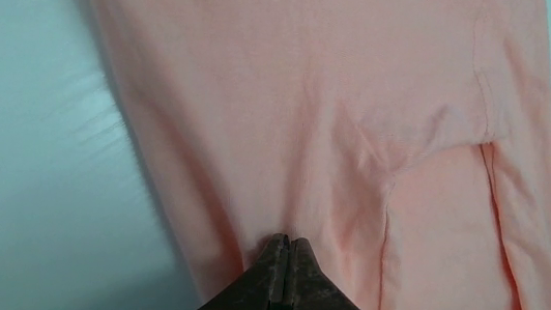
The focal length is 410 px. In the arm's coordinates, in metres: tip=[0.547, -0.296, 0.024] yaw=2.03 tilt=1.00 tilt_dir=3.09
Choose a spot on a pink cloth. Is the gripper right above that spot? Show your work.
Pink cloth: at (314, 75)
Going straight down, the gripper lands at: (276, 236)
Offset right in the image ≈ 0.018 m
Offset up in the image ≈ 0.064 m
Image right, in the arm's axes = (cos(yaw), sin(yaw)) = (cos(2.03), sin(2.03)) = (-0.443, 0.896)
Image up, in the arm's axes = (-sin(yaw), cos(yaw)) = (-0.896, -0.443)
Move = offset right × image right + offset up × image up = 0.018 × (-0.443, 0.896) + 0.064 × (-0.896, -0.443) = (-0.065, -0.012) m
New position = tip + move = (0.547, -0.296) + (-0.065, -0.012) = (0.482, -0.308) m
Distance to move = √((-0.065)² + (-0.012)²) = 0.066 m
Lined up (within 0.02 m)? 0.066 ≥ 0.02, so no
